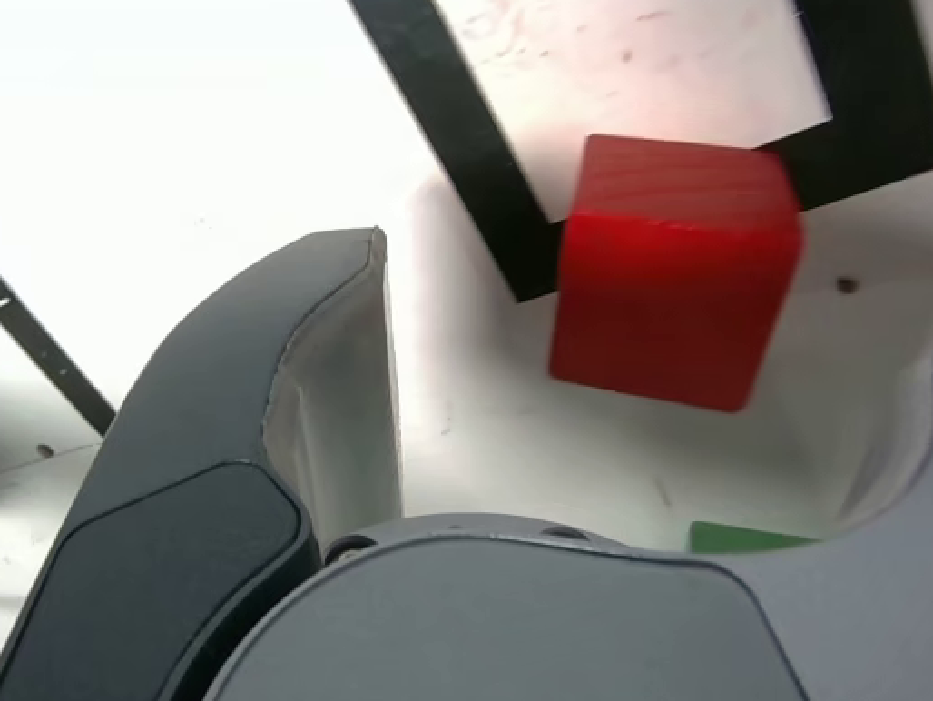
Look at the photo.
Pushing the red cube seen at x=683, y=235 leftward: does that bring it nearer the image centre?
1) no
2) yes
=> 2
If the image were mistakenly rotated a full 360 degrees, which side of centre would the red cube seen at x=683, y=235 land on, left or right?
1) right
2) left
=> 1
